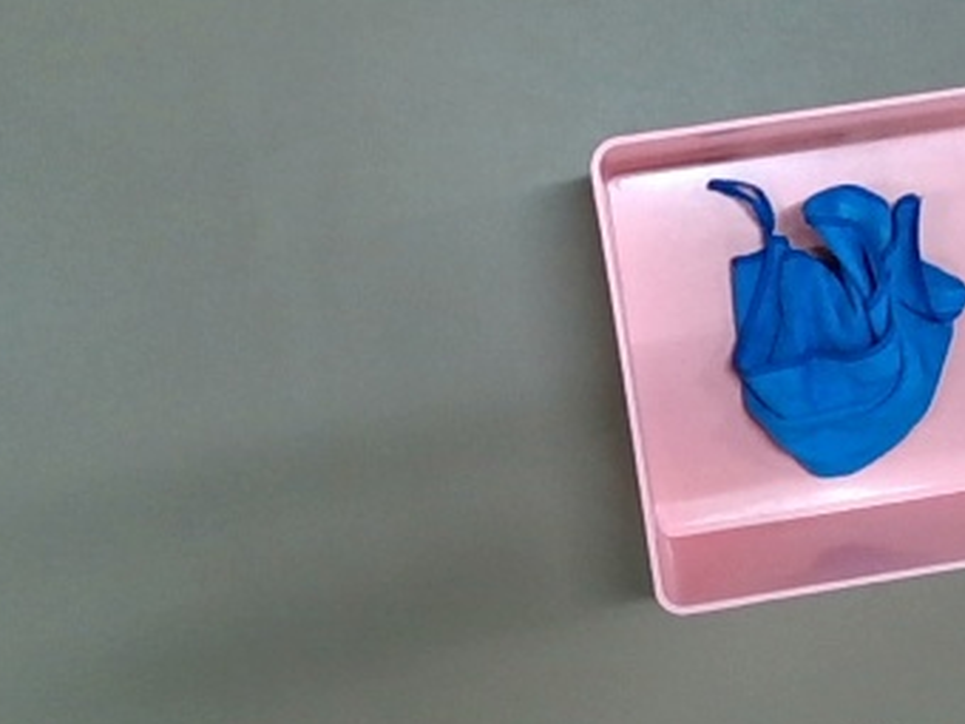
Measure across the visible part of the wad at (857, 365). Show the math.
Actual span ≈ 15.9 cm
Edge pixels: (832, 189), (871, 461)
Span in the image = √((871 - 832)² + (461 - 189)²) = 275 px
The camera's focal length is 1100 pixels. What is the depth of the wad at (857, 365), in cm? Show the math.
Depth = focal length · actual span / span in the image = 1100 · 15.9 / 275 = 63.6 cm
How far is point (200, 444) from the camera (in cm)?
64.0
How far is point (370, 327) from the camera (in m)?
0.635
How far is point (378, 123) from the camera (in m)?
0.620
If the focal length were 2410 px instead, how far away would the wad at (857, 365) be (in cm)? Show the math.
Depth = focal length · actual span / span in the image = 2410 · 15.9 / 275 = 139.3 cm
